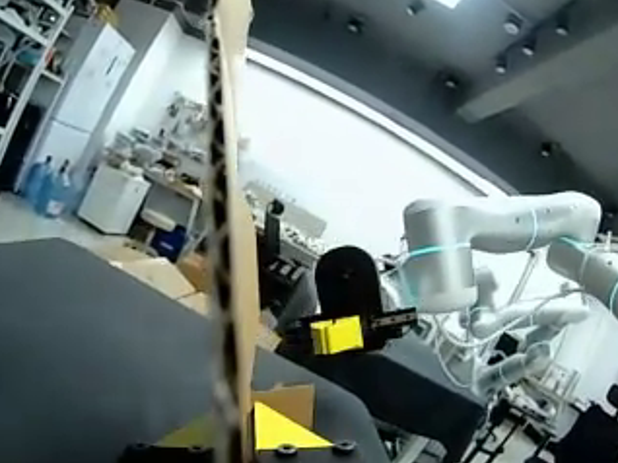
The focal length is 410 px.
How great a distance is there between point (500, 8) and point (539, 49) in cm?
45.7

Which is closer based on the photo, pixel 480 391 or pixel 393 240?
pixel 480 391

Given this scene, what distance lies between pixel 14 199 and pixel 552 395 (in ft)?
22.92

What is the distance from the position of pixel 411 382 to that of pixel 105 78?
162.01 inches

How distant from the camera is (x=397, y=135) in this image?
5069 millimetres

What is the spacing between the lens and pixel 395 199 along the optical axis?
507.2 centimetres

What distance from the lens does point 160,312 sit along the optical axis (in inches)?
24.64

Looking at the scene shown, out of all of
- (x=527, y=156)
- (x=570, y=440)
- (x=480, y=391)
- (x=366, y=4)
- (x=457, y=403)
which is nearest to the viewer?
(x=457, y=403)

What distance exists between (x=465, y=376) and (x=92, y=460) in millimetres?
1914

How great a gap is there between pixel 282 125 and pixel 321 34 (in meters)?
1.24

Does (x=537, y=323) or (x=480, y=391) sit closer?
(x=537, y=323)

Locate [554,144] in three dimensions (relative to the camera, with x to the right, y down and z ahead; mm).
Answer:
(3091, -1096, 4378)

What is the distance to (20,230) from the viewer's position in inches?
98.15

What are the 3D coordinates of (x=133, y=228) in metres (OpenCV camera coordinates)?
(-1.811, -0.046, 3.979)

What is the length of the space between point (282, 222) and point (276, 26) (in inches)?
92.79

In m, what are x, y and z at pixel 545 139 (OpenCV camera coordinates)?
(2.964, -1.162, 4.414)

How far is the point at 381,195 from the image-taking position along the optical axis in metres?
5.06

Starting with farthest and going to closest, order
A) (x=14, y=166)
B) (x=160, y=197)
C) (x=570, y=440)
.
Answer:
(x=160, y=197), (x=14, y=166), (x=570, y=440)

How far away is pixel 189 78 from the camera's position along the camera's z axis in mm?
4878

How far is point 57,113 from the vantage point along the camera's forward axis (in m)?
3.22

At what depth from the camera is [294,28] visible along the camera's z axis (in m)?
4.47

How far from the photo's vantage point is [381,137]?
5.08m

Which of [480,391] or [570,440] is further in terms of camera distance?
[570,440]
